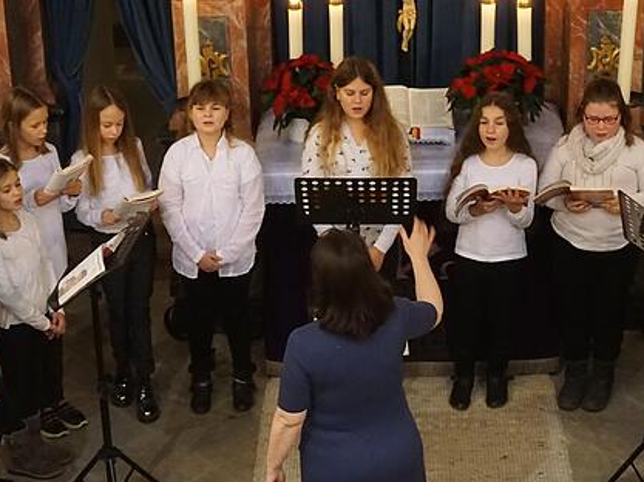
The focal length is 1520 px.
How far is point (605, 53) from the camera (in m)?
6.867
